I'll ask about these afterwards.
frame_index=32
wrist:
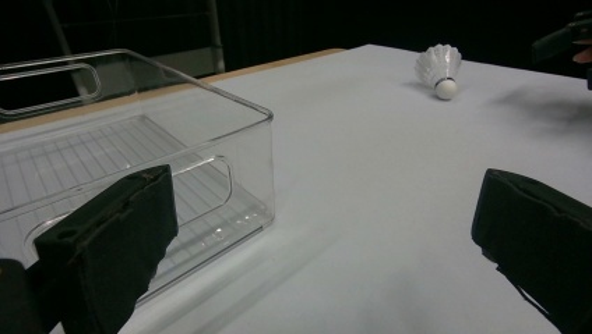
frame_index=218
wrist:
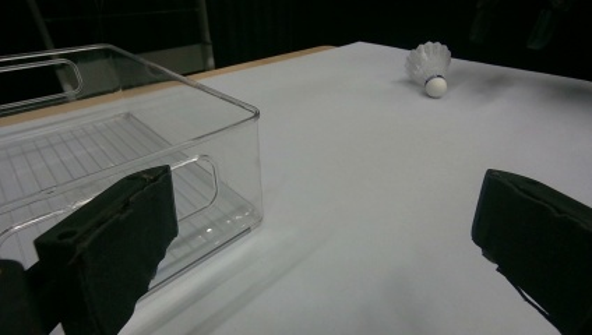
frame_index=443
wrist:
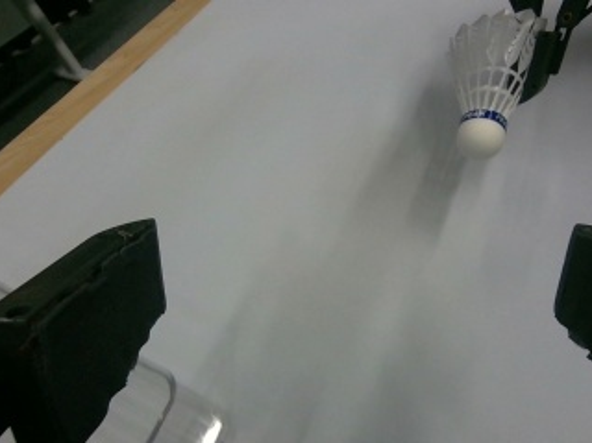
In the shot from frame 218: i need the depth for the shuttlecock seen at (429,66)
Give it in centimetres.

Approximately 41.4 cm

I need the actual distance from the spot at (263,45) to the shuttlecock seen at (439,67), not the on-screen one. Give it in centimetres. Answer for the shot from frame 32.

Approximately 125.5 cm

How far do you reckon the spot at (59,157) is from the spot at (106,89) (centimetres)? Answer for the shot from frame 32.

Approximately 10.1 cm

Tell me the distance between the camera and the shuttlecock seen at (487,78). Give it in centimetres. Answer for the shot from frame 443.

Approximately 22.1 cm

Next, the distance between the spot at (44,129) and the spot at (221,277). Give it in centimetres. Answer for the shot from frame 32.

Approximately 29.9 cm

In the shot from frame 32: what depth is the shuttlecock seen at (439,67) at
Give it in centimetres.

Approximately 41.4 cm

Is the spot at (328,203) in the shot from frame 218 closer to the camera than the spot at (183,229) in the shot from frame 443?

Yes

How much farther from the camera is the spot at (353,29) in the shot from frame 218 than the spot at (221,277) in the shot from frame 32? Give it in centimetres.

71.0 cm

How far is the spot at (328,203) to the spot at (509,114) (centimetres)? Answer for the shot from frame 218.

Approximately 29.3 cm

